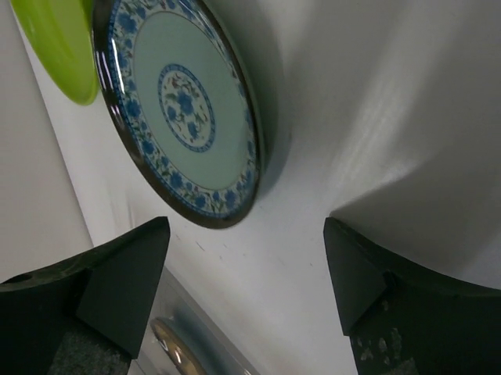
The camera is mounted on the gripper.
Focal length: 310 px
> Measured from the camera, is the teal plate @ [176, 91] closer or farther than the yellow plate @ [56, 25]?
closer
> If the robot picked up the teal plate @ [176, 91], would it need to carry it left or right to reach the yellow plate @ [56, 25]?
left
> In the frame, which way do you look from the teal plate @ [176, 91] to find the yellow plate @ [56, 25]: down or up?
up
